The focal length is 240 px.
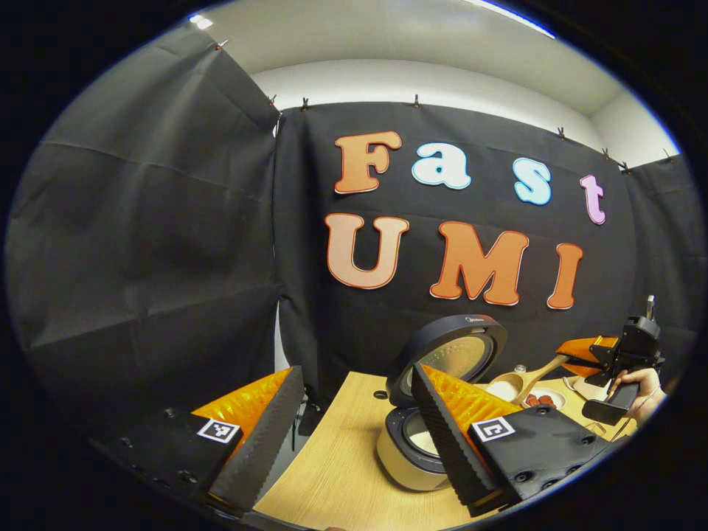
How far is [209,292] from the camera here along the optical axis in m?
0.592

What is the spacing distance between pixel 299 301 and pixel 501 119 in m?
1.307

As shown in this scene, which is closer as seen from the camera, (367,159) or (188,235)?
(188,235)

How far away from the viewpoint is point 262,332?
2.868ft

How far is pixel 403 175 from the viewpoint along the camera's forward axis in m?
0.824

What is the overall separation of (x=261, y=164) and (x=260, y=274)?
0.531 meters

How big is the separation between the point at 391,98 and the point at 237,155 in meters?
0.769

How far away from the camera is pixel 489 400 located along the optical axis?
0.086m

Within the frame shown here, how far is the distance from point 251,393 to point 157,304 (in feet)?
1.639

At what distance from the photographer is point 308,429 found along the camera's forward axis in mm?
1028

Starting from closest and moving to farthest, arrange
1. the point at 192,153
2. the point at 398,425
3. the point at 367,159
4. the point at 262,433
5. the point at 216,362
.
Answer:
the point at 262,433, the point at 398,425, the point at 192,153, the point at 216,362, the point at 367,159

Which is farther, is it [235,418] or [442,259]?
[442,259]

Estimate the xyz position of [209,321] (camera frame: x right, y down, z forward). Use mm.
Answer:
(-422, 186, 580)

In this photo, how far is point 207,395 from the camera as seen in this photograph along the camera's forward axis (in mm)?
510

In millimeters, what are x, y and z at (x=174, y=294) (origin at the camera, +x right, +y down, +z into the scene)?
(-446, 80, 458)

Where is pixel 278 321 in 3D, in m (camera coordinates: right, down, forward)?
(-0.348, 0.294, 1.019)

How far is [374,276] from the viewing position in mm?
875

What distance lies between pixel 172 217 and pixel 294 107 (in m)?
0.950

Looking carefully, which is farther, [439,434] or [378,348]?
[378,348]

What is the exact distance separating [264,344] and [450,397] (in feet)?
3.085

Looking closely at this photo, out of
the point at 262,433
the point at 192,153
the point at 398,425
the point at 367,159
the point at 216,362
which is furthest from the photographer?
the point at 367,159

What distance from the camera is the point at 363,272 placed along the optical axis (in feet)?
2.917

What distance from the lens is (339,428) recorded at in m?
0.503
